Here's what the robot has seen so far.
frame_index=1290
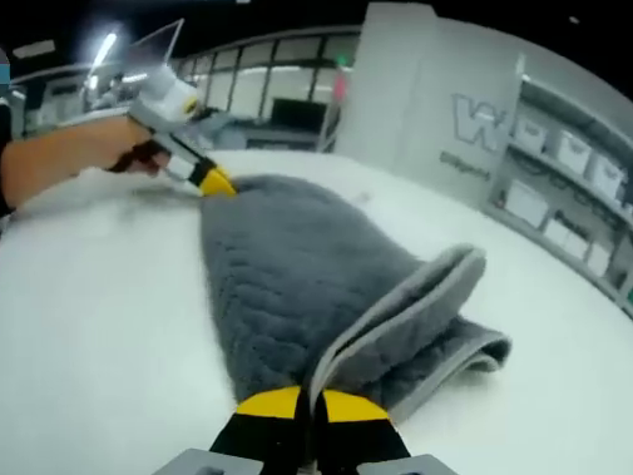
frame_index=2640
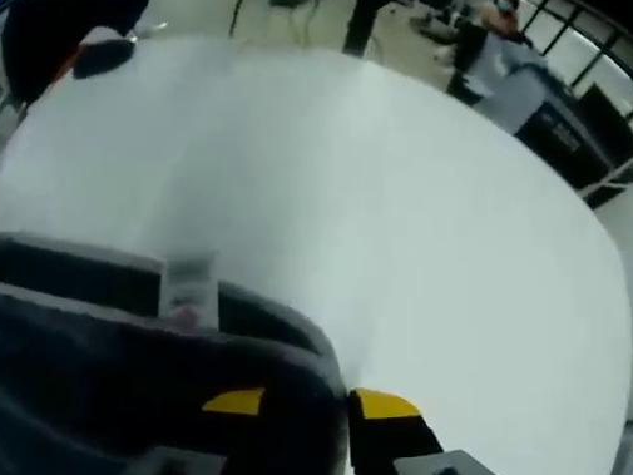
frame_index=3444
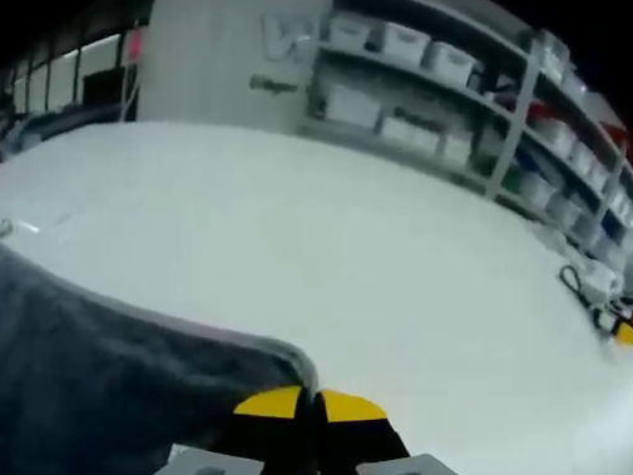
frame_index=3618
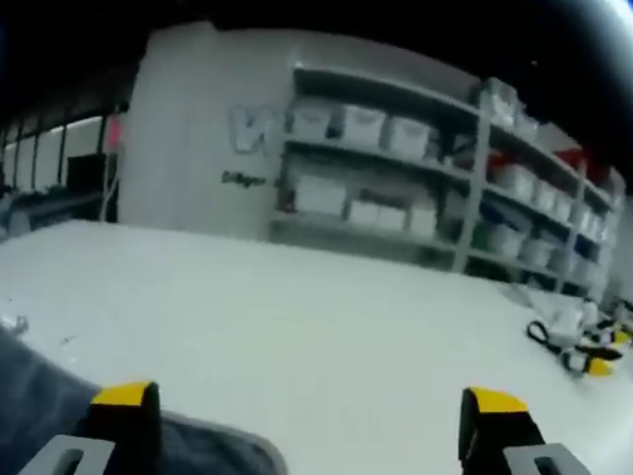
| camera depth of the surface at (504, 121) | 67.7 inches |
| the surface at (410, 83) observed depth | 86.8 inches |
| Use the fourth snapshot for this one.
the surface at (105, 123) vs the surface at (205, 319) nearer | the surface at (205, 319) |
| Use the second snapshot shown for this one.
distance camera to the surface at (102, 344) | 3.6 inches |
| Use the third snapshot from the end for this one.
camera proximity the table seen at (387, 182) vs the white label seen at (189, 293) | the white label |
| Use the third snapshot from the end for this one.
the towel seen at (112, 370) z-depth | 3.6 inches |
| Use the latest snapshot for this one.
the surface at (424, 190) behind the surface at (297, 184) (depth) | 16.2 inches |
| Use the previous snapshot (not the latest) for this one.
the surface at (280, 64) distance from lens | 77.1 inches |
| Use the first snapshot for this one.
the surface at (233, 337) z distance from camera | 5.3 inches |
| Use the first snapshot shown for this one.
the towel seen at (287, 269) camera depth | 7.0 inches |
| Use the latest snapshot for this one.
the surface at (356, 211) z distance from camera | 81.6 inches |
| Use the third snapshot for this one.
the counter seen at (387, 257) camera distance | 9.6 inches |
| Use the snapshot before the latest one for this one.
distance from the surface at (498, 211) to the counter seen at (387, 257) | 23.1 inches |
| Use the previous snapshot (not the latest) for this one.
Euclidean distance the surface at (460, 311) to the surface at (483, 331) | 1.1 inches |
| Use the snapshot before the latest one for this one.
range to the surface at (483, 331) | 7.1 inches |
